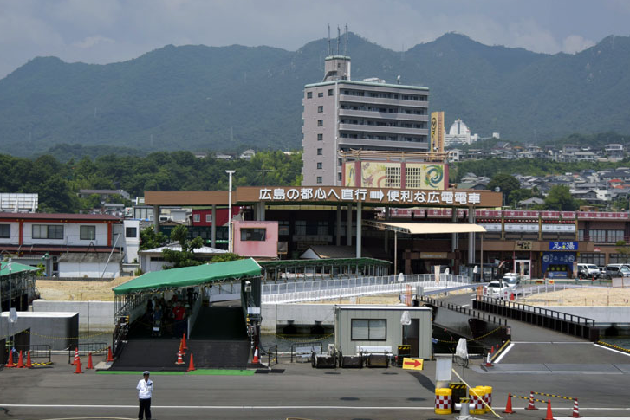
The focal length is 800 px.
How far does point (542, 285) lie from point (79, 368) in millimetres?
52735

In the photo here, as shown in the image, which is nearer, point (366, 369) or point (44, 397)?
point (44, 397)

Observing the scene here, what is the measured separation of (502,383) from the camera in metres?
32.1

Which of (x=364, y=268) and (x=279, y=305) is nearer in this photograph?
(x=279, y=305)

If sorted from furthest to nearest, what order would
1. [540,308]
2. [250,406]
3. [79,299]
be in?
[79,299] → [540,308] → [250,406]

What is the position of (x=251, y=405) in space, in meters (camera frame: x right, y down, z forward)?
(-2.18, 6.74, 27.33)

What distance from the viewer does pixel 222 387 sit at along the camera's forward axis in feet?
101

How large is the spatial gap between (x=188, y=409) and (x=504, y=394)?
461 inches

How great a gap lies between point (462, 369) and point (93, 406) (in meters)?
16.0

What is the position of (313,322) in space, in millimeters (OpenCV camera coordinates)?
(-133, 8559, 60360)

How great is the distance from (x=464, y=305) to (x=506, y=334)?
19.2 meters

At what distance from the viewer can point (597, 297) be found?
6836 centimetres

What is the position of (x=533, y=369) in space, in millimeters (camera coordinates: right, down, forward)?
(9822, 7177, 35817)

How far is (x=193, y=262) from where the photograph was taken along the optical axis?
76.5 metres

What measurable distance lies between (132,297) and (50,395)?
631 inches

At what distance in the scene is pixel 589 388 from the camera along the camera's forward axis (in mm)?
31497

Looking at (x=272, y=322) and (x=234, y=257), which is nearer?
(x=272, y=322)

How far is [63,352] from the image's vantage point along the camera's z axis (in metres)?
39.5

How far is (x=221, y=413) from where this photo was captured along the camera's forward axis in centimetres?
2604

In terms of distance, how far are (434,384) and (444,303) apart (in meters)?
30.6

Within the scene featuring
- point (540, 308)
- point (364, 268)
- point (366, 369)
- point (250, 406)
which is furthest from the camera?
point (364, 268)

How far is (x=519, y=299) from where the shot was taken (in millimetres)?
66994

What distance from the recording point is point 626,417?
25.6m
